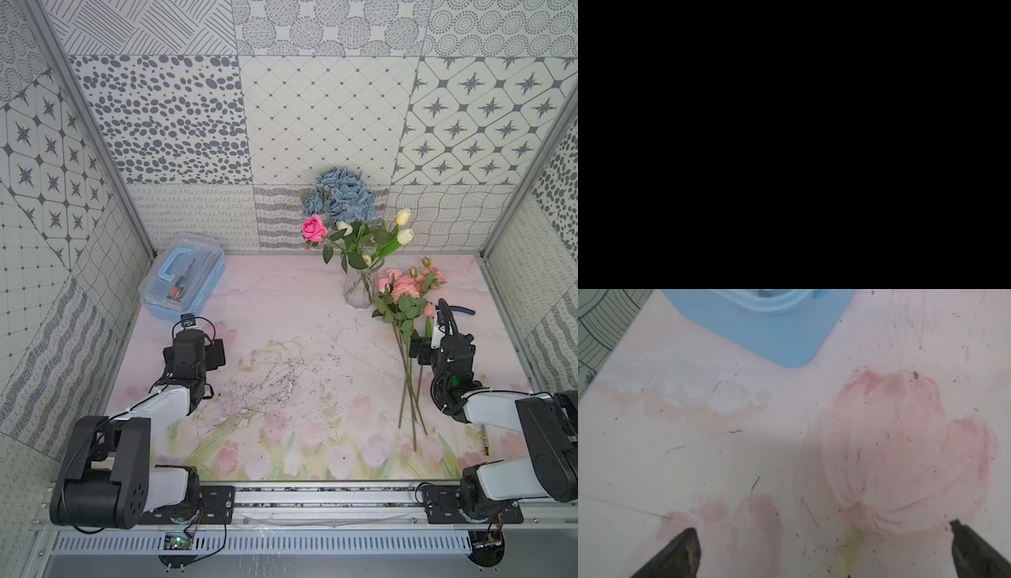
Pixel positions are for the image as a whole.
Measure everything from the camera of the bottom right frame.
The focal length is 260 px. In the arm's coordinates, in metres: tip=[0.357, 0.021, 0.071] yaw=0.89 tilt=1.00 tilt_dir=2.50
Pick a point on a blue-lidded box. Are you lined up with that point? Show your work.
Blue-lidded box: pixel (775, 303)
Where the gripper would land if lowered straight down: (833, 547)
Error right in the picture ≈ -0.025 m
Error up in the picture ≈ 0.103 m
Picture right, in the arm's axes = (cos(yaw), sin(yaw)) = (cos(0.89), sin(0.89)) = (0.629, 0.777)
Picture up, in the arm's axes = (-sin(yaw), cos(yaw)) = (-0.777, 0.629)
Move = error right * picture right + error up * picture up = -0.025 * (0.629, 0.777) + 0.103 * (-0.777, 0.629) = (-0.096, 0.045) m
New position = tip + move = (0.357, 0.021) + (-0.096, 0.045) = (0.261, 0.066) m
Length of the move = sqrt((-0.096)^2 + 0.045^2) = 0.106 m
Lined up (within 0.02 m)? 0.106 >= 0.02, so no
